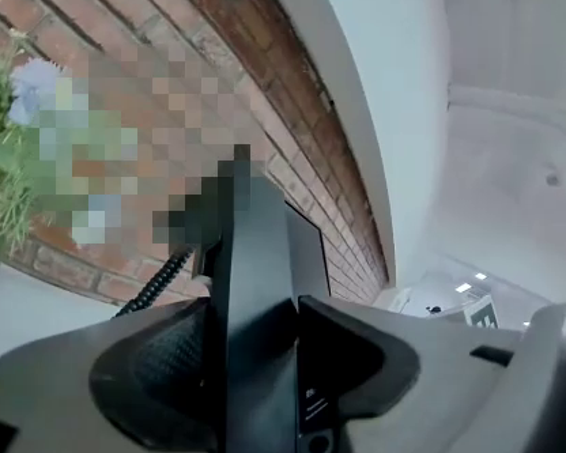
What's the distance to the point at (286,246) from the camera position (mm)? 123
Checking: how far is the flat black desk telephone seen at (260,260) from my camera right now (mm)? 108
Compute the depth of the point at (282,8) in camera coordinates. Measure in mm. 313
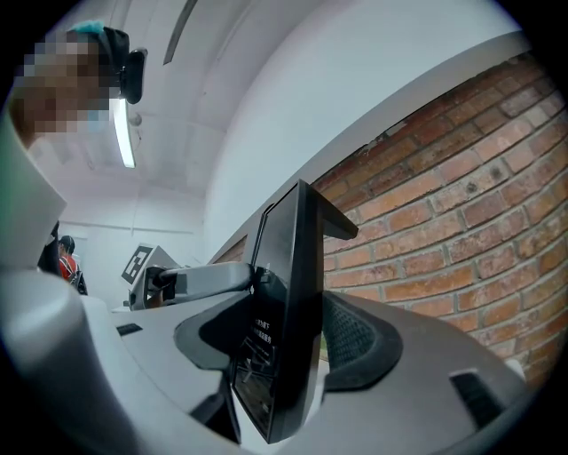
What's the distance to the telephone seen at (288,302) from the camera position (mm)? 91
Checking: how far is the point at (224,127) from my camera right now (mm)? 1576
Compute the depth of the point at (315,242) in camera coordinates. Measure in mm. 111
